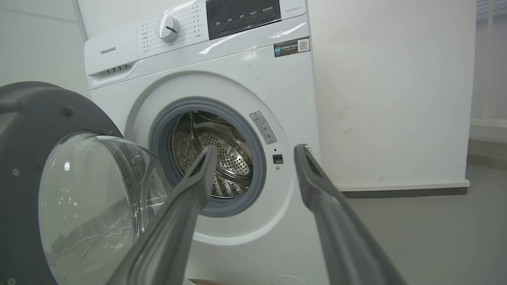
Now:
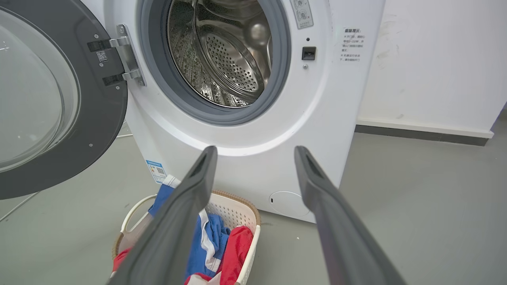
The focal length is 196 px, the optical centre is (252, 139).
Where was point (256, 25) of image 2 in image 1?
hidden
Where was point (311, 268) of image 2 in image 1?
out of view
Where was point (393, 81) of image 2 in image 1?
[365, 150]
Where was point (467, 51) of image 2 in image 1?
[416, 119]
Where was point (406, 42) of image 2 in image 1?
[364, 120]
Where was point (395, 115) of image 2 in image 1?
[376, 178]
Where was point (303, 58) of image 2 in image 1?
[275, 162]
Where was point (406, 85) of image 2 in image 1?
[376, 151]
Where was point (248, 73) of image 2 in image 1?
[239, 160]
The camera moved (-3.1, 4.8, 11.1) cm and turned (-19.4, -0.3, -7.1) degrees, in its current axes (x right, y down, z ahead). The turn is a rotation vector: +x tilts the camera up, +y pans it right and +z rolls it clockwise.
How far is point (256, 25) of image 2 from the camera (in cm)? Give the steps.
Same point in image 1: hidden, so can't triangulate
Estimated depth ≈ 68.9 cm
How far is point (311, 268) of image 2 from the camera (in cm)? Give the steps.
Same point in image 1: out of view, so can't triangulate
Estimated depth ≈ 49.3 cm
